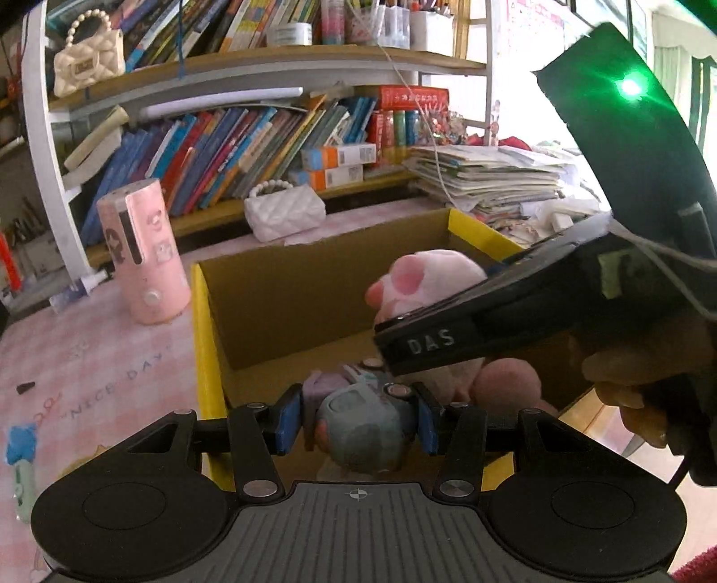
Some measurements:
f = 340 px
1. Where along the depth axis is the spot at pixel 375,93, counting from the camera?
658 mm
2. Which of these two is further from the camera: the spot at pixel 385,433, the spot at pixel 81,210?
The spot at pixel 81,210
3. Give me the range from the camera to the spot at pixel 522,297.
100 mm
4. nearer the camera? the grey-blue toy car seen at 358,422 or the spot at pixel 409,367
The grey-blue toy car seen at 358,422
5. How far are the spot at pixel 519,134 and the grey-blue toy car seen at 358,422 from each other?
1502 mm
